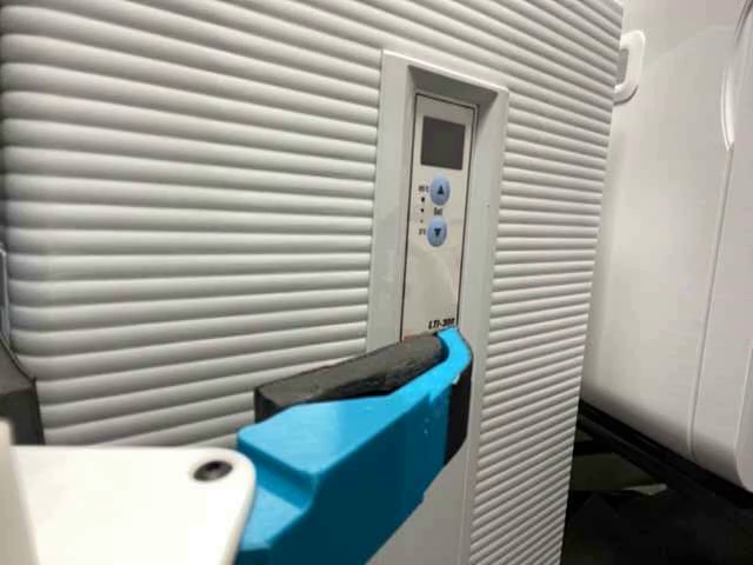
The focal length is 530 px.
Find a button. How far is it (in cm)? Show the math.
Position in the image: (440, 185)
Endpoints: (440, 175), (440, 205)
Size in pixels = 205 - 175 = 30 px
Real size ≈ 1.2 cm
Depth = focal length × real size / size in pixels = 530 × 1.2 / 30 = 21.2 cm
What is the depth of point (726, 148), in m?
0.279
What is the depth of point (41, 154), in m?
0.140
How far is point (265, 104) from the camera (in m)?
0.172
